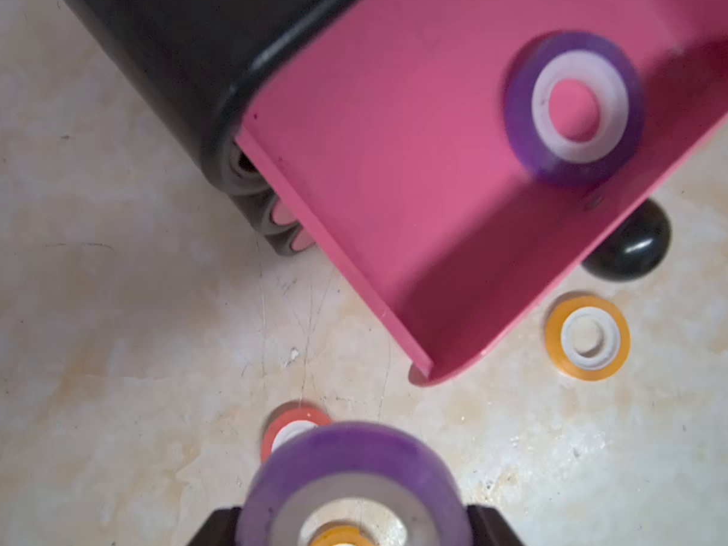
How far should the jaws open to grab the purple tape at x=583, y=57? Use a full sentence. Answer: The breadth of the purple tape at x=583, y=57 is about 56 millimetres.
